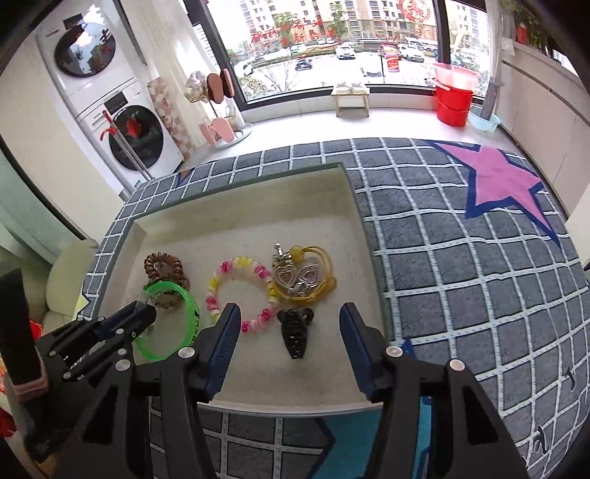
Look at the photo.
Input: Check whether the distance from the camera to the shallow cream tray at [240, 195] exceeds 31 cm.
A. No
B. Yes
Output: A. No
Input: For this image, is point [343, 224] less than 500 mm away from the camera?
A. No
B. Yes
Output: B. Yes
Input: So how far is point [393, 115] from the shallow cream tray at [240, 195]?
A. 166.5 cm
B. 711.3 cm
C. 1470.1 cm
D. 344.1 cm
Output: A. 166.5 cm
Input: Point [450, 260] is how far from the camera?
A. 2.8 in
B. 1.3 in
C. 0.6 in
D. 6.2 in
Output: D. 6.2 in
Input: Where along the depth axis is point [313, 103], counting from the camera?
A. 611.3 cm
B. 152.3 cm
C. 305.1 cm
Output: B. 152.3 cm
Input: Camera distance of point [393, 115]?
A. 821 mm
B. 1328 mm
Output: B. 1328 mm
